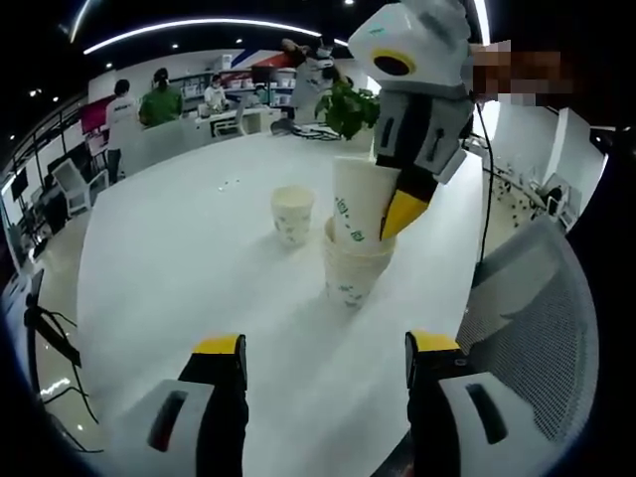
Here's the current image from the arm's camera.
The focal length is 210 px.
Q: How much distance separates the camera from the spot at (360,210), in cm?
A: About 17.9 cm.
Q: What's the difference between how far the spot at (225,219) is and how far the spot at (450,312) is from the camera, in cm?
A: It's 14.1 cm farther away.
Q: For this image, determine the depth of the spot at (238,351). I need it in cm.
A: Approximately 8.6 cm.
Q: Which one is closer up, the spot at (384,312) or the spot at (361,139)?
A: The spot at (384,312) is closest.
Q: Say the depth of the spot at (397,411). I need it in cm.
A: Maybe 15.4 cm.
Q: How far is the spot at (397,411) to the spot at (384,312), in cm?
A: Best guess: 13.1 cm.
Q: If you measured straight from the spot at (238,351) to the spot at (225,219) with a ruler, what would you get, in cm?
A: That's roughly 35.9 cm.
